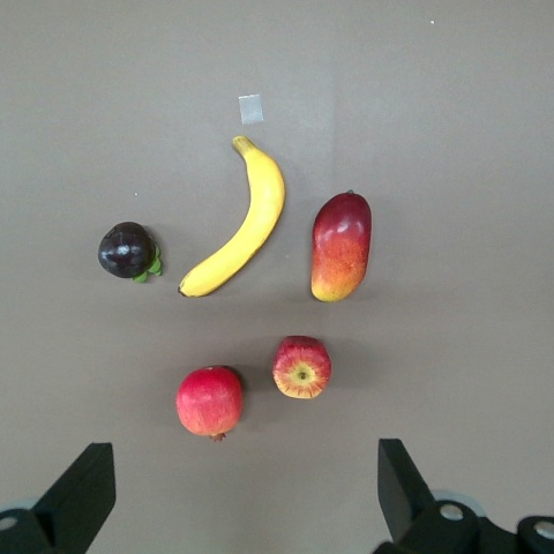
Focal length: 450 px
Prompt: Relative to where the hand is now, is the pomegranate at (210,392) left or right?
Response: To line up with the pomegranate at (210,392), the gripper must shift left.

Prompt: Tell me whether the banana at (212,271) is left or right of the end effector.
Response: The side of the gripper that the banana at (212,271) is on is the left.

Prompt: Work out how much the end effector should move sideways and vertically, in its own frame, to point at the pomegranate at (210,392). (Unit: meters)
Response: The alignment correction needed for the pomegranate at (210,392) in the tool frame is 0.064 m left and 0.089 m down.

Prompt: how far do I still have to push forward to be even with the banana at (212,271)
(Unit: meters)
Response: Measured along the approach axis, the fingertips are short of the banana at (212,271) by 0.337 m.

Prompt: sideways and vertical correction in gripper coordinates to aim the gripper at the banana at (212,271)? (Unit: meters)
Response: To center the banana at (212,271) on the tool axis, the gripper moves 0.061 m left and 0.044 m up.

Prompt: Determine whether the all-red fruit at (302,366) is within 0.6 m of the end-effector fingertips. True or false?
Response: True

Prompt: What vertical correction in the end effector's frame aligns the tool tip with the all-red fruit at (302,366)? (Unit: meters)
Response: The up/down move of the end effector in its own frame that lines it up with the all-red fruit at (302,366) is 0.057 m down.

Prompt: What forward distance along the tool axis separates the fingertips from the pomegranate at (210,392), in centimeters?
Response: For the fingertips to be even with the pomegranate at (210,392), the arm must advance 32.4 cm.

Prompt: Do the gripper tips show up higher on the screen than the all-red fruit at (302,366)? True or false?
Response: False.

